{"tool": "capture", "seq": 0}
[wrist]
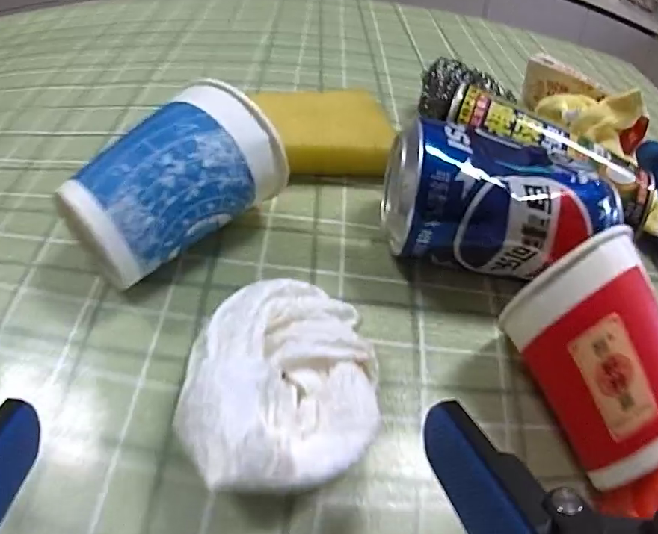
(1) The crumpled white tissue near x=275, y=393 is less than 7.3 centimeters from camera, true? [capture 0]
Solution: no
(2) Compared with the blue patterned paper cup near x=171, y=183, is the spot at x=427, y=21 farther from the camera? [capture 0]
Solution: yes
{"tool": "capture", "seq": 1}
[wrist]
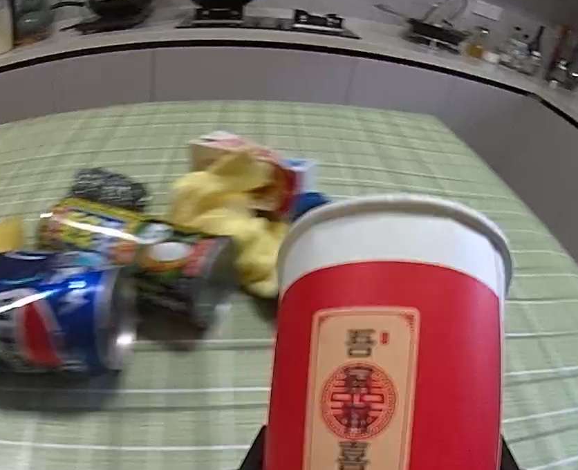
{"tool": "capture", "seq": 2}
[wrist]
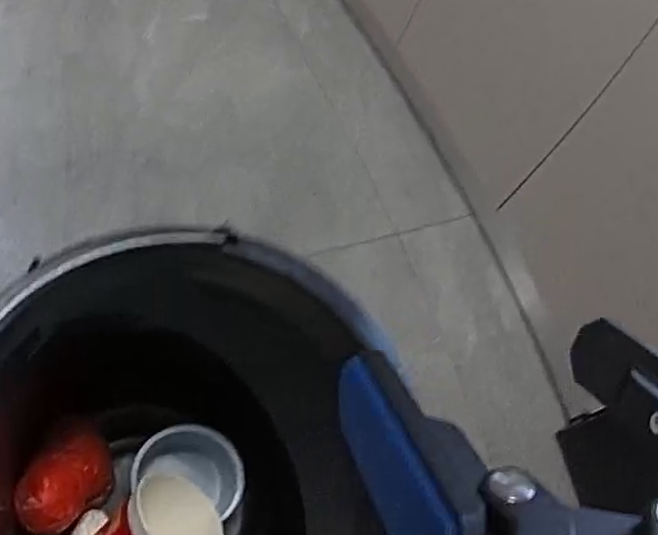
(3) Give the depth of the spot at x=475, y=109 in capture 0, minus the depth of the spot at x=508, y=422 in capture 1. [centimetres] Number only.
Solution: 3.1
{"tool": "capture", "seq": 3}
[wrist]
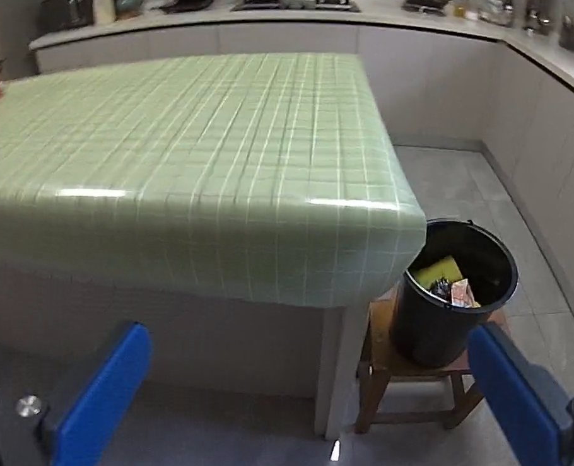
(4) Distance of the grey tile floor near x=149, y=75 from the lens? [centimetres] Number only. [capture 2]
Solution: 122.8
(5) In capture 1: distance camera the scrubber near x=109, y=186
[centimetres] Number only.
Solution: 30.5
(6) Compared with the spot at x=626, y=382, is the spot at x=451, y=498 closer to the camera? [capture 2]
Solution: yes
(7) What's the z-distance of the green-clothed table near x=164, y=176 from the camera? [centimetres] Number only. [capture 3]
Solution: 52.1
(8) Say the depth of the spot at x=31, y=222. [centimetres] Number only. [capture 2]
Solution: 99.9
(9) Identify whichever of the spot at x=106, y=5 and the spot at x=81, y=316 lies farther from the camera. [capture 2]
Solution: spot at x=106, y=5
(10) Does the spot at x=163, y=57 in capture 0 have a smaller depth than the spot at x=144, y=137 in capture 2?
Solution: yes
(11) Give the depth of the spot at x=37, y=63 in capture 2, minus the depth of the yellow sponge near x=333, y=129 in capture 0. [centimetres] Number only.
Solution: 89.5
